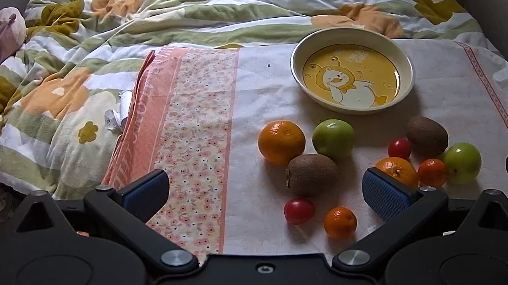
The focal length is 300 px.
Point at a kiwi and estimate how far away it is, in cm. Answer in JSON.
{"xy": [311, 175], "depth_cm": 33.6}
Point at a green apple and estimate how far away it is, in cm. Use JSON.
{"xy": [334, 137], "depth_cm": 36.0}
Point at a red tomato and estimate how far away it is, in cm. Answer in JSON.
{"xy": [298, 210], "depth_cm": 32.4}
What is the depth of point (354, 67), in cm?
49.4
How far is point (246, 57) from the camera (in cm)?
54.5
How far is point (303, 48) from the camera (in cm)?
50.7
